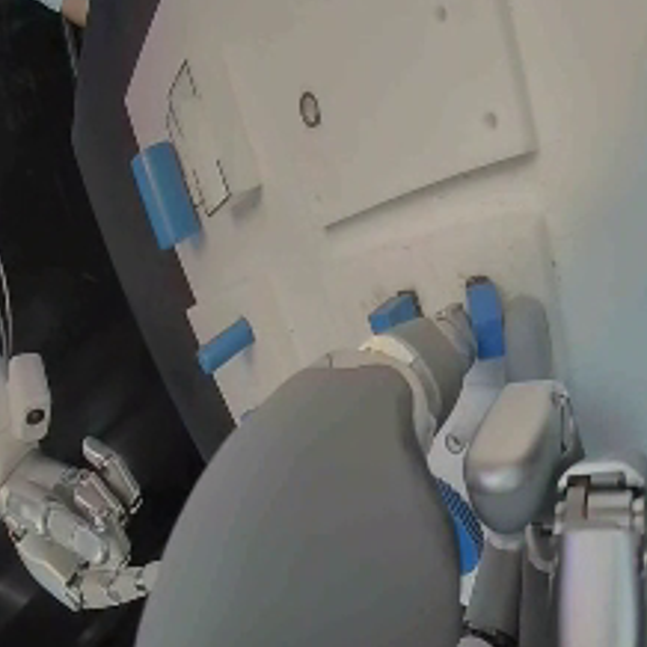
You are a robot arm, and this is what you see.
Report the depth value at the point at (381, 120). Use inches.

5.7

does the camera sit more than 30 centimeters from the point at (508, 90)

No

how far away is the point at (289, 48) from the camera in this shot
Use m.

0.169

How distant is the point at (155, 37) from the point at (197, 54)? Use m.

0.091

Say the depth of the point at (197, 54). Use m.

0.209

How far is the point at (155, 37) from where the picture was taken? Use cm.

26.6

